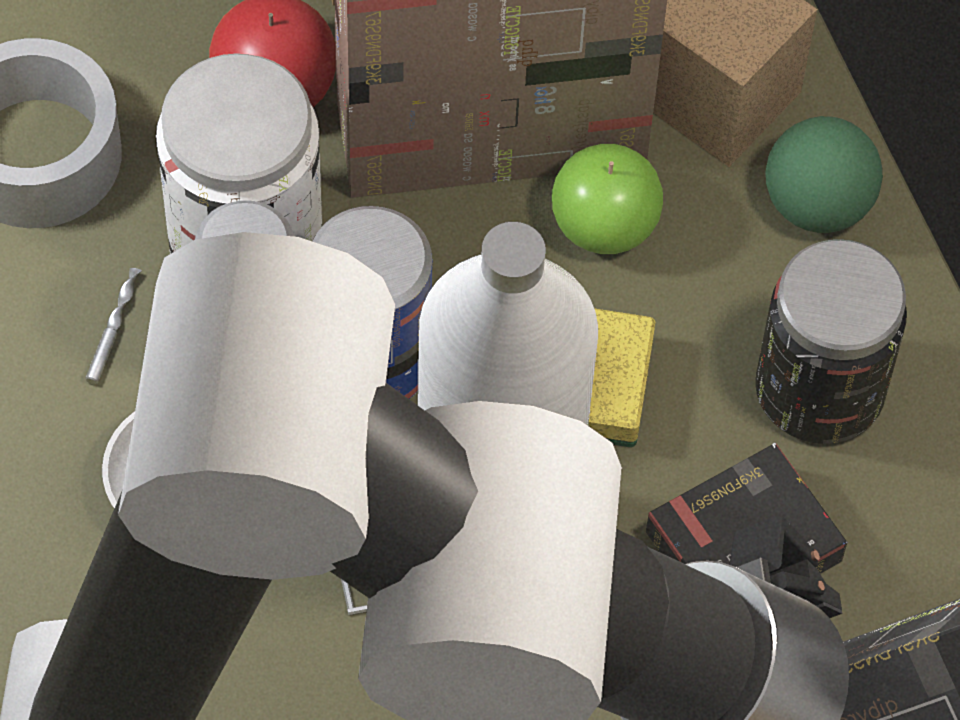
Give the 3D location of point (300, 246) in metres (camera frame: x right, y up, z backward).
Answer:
(-0.068, 0.043, -1.298)

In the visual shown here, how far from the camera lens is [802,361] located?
1835 millimetres

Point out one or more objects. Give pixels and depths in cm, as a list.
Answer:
- box [731,68]: 192.4 cm
- ball [824,174]: 192.4 cm

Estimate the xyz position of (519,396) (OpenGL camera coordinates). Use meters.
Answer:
(0.019, -0.018, -1.655)

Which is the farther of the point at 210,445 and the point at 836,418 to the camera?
the point at 836,418

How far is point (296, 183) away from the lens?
1849mm

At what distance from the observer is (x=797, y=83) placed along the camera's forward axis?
2005 mm

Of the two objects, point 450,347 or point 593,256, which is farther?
point 593,256

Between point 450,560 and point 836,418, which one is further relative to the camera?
point 836,418

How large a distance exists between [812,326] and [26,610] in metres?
0.45

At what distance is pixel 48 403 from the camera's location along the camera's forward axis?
191.5cm

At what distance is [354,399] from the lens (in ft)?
4.23

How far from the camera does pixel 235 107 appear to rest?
1845mm

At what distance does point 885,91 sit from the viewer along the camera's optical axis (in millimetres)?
2698

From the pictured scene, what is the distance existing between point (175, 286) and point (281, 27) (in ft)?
2.19

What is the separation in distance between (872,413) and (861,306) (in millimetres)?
93

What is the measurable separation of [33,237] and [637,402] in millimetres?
363

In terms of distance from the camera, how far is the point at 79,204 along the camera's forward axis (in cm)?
196.1
